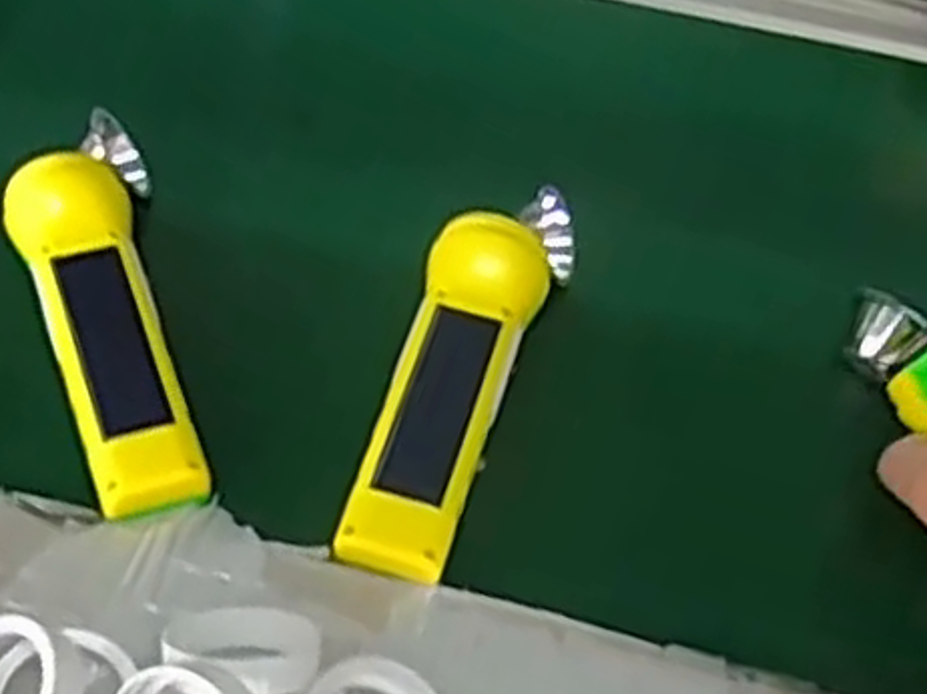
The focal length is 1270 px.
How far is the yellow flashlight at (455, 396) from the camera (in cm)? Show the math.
Edge pixels: (505, 214), (385, 576)
True size ~ 15.2 cm
Size in the image = sqrt((505 - 385)**2 + (576 - 214)**2) = 381 px
Depth = focal length * true size / size in the image = 1270 * 15.2 / 381 = 50.7 cm
